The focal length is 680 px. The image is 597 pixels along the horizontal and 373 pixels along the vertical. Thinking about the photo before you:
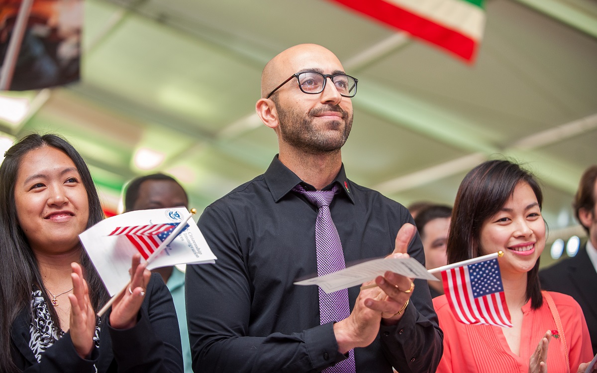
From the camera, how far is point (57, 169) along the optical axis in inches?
93.6

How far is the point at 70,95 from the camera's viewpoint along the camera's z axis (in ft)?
28.9

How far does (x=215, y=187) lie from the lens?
1087 cm

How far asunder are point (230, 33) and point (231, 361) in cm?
490

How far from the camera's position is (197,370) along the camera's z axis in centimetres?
213

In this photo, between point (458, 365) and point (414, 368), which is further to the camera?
point (458, 365)

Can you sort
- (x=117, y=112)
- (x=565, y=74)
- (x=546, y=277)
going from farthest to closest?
(x=117, y=112)
(x=565, y=74)
(x=546, y=277)

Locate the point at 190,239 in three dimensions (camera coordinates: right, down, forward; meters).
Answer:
(-0.31, 0.15, 1.98)

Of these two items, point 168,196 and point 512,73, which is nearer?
point 168,196

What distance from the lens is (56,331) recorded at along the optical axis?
2.16 meters

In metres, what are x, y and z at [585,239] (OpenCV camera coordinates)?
(3.45, 0.64, 8.14)

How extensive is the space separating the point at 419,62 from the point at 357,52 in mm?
570

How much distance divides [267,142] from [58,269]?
6.23 m

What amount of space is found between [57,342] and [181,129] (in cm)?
707

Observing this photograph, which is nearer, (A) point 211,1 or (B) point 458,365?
(B) point 458,365

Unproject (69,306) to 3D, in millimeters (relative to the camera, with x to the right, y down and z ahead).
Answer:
(-768, 402, 2273)

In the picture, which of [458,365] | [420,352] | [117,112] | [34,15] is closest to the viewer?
[420,352]

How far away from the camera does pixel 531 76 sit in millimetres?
5980

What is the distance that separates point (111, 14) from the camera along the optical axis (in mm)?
6512

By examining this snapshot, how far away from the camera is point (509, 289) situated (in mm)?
2771

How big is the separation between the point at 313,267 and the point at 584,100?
487 cm

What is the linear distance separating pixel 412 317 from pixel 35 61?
3.16 metres

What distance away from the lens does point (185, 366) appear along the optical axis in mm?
3623
